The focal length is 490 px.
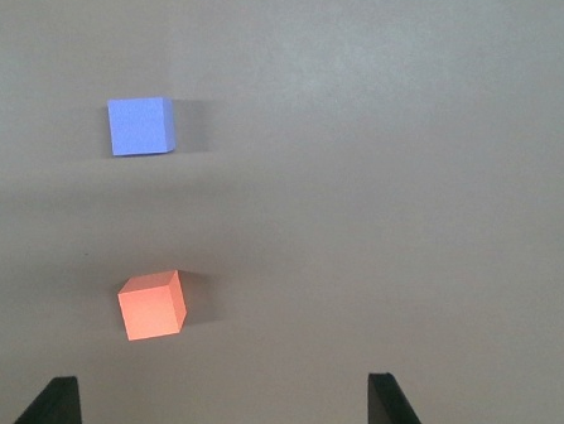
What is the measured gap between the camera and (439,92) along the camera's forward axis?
0.582m

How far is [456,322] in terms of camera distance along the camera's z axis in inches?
25.61

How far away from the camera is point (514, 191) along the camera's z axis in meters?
0.613

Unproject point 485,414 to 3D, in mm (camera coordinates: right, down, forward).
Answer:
(278, 278, 684)

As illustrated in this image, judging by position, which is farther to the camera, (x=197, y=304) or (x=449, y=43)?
(x=197, y=304)

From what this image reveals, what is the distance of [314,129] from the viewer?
58.5 cm

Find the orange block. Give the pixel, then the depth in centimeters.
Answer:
(153, 304), 56.4 centimeters

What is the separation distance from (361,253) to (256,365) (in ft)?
0.675

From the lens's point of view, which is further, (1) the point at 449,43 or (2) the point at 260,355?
(2) the point at 260,355

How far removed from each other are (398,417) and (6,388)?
688 millimetres

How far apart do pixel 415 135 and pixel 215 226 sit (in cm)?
26.7

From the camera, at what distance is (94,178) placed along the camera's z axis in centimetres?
58.7

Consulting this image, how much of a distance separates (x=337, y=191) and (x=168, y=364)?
1.052 ft

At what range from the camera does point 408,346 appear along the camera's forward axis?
0.655 metres

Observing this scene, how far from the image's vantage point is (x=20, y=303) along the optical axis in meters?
0.620

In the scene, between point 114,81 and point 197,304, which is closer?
point 114,81

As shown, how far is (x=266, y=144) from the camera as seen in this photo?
587mm

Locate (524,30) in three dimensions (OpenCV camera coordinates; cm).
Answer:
(27.8, -20.9, 57.0)
